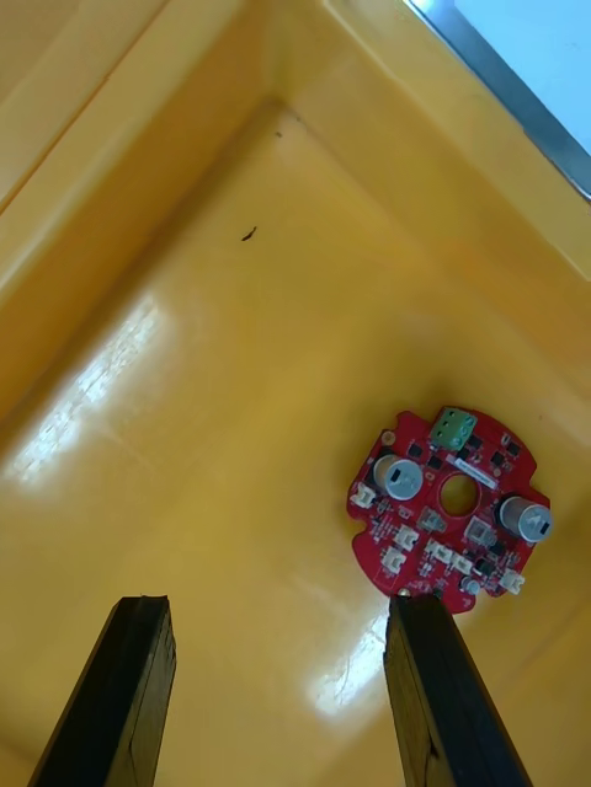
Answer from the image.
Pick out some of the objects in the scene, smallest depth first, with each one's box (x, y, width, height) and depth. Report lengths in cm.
yellow plastic bin: [0, 0, 591, 787]; 19.6 cm
red circuit board: [347, 408, 202, 206]; 20.7 cm

